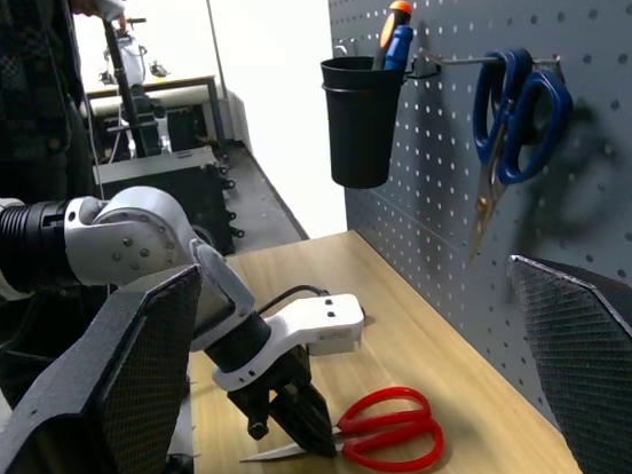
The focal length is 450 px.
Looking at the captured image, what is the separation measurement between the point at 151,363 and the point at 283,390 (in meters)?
0.304

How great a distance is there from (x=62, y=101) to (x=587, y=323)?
0.842m

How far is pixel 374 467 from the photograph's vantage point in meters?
0.358

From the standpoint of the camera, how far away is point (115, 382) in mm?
62

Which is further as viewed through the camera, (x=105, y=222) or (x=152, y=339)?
(x=105, y=222)

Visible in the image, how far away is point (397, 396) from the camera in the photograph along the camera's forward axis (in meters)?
0.428

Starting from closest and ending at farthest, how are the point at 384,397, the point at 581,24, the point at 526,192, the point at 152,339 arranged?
the point at 152,339, the point at 581,24, the point at 526,192, the point at 384,397

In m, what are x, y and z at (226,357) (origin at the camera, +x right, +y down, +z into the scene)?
(-0.068, 0.091, 0.340)

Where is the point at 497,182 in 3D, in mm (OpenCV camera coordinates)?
(134, -40, 334)

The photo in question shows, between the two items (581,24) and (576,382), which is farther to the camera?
(581,24)

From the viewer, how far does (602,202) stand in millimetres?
275

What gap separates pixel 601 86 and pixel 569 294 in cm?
23.5

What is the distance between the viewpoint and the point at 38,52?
0.702 metres

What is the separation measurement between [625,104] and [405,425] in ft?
0.964

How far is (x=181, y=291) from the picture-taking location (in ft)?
0.296

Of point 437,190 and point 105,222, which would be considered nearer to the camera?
point 105,222

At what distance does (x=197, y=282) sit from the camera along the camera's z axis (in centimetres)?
10.2

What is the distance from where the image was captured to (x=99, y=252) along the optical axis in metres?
0.284

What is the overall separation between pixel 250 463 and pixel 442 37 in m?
0.407

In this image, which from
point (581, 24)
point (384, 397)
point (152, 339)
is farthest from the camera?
point (384, 397)

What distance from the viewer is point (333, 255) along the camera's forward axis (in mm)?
731

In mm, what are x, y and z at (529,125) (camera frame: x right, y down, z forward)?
(143, -75, 303)

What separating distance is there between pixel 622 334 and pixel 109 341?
3.03 inches
